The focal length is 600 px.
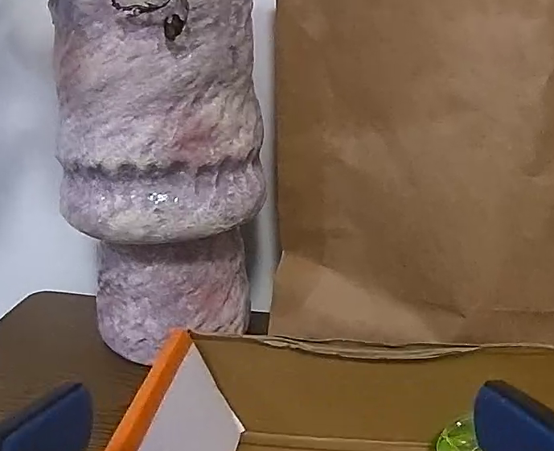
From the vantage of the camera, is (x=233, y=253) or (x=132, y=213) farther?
(x=233, y=253)

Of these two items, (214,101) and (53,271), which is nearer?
(214,101)

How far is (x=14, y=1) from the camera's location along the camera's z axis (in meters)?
0.439

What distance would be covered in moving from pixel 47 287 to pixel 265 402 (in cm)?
30.4

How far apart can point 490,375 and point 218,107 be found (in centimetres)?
20.4

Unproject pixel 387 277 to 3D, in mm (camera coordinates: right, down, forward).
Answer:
(69, 32, 373)

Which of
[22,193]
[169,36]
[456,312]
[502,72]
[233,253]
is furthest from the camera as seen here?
[22,193]

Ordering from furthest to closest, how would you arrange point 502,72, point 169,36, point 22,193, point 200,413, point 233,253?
1. point 22,193
2. point 233,253
3. point 502,72
4. point 169,36
5. point 200,413

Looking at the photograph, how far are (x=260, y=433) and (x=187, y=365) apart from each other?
0.210 feet

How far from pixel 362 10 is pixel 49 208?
31.1 centimetres

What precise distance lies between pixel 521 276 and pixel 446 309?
51 mm

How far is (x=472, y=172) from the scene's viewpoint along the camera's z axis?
0.338 meters

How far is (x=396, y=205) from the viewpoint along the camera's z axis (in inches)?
14.16

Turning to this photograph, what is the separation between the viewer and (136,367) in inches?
15.07

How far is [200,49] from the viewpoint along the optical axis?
1.029 ft

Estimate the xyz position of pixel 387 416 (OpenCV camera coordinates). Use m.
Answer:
(0.057, 0.098, 0.294)

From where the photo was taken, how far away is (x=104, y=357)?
392mm

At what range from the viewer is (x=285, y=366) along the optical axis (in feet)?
0.955

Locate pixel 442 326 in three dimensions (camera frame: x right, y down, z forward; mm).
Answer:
(102, 62, 358)

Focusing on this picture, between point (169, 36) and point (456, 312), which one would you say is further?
point (456, 312)

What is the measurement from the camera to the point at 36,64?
45.3cm

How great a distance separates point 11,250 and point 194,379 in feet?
1.055

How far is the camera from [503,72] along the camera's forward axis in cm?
32.2
